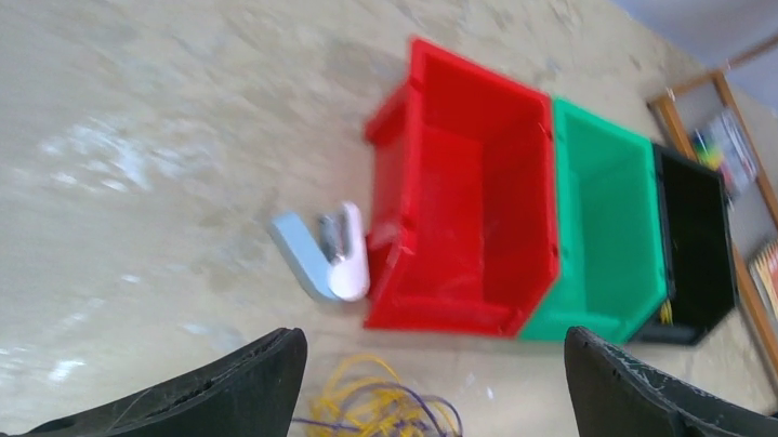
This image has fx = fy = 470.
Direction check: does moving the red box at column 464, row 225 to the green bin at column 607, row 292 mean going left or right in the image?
right
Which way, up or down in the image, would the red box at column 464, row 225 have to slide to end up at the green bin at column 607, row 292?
down
